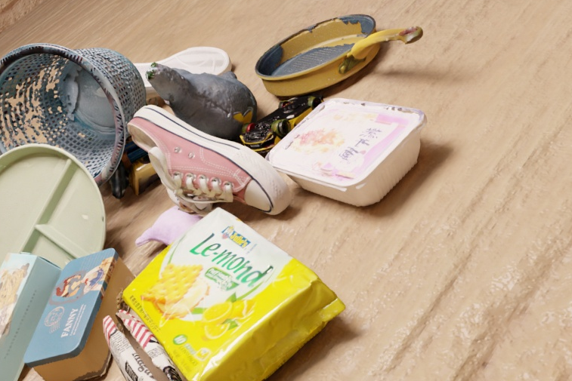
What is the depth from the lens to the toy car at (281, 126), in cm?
98.2
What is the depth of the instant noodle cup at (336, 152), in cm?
82.8
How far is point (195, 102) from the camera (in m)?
0.977
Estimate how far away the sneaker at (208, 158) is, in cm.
87.5
